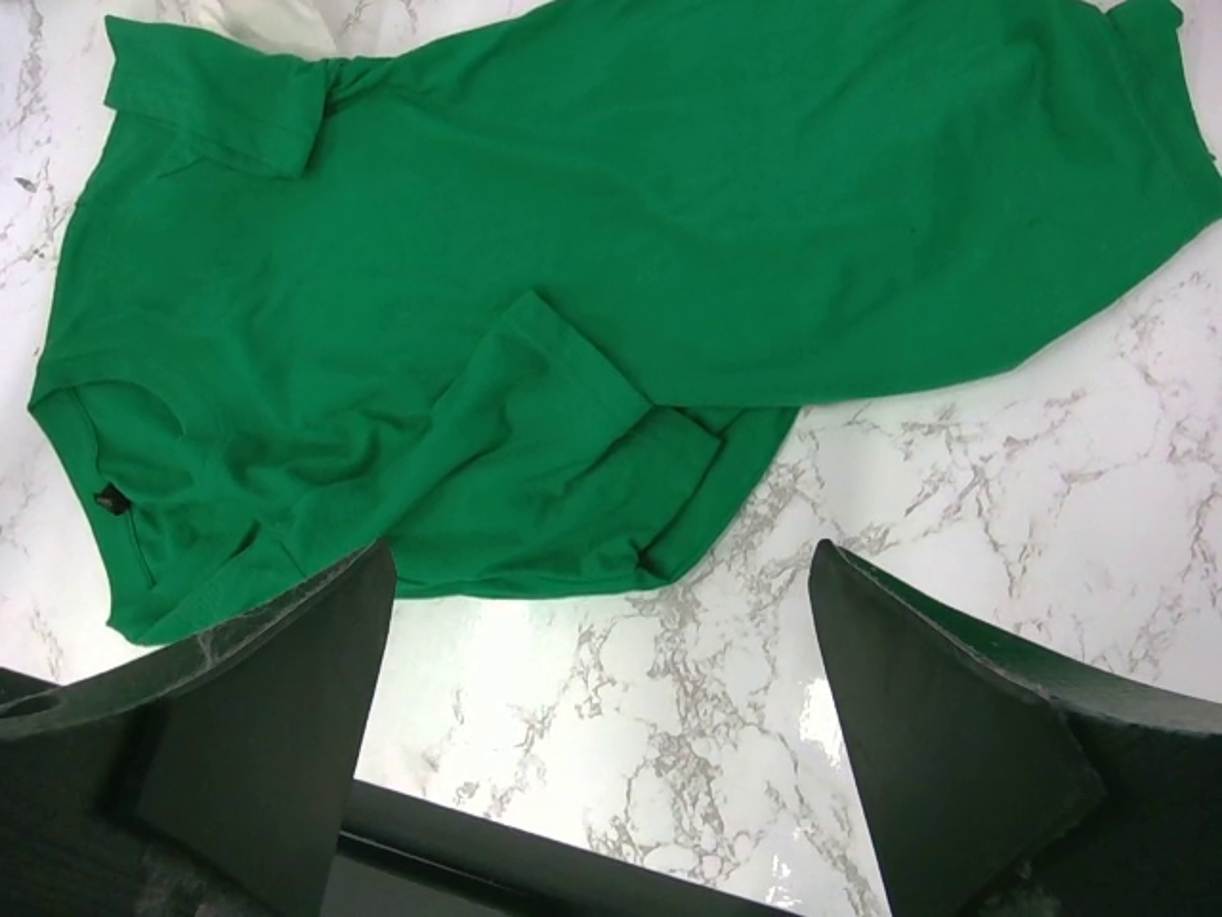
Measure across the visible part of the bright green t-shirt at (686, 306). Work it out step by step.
Real size: about 56.0 cm
Edges: (49, 334), (1127, 288)
Size in the image = sqrt((1127 - 49)^2 + (334 - 288)^2) = 1079 px
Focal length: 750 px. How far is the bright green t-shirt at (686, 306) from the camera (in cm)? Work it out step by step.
Distance from the camera = focal length * real size / size in the image = 750 * 56.0 / 1079 = 38.9 cm
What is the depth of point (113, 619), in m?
0.389
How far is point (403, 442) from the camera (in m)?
0.374
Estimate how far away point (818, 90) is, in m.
0.357
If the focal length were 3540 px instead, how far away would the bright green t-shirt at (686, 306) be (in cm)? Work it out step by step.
Distance from the camera = focal length * real size / size in the image = 3540 * 56.0 / 1079 = 183.7 cm
